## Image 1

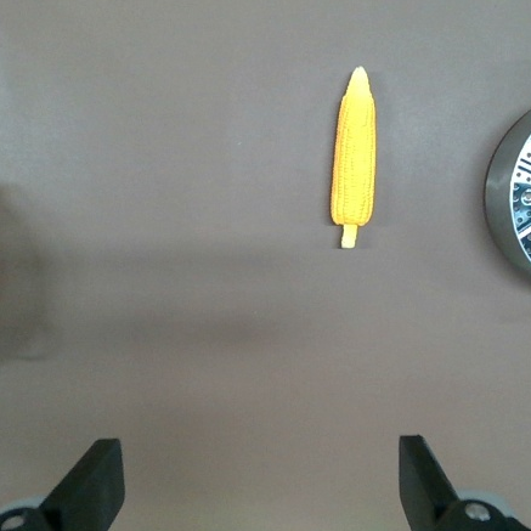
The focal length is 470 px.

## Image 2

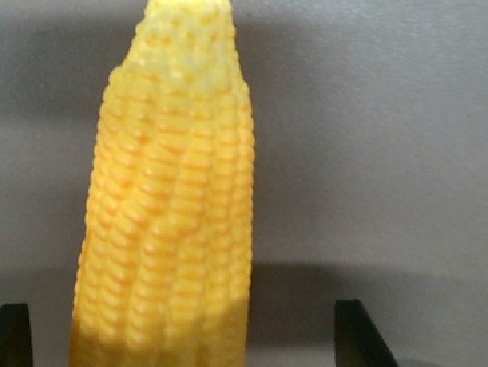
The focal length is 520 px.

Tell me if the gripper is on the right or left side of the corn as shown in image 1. left
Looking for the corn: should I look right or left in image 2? left
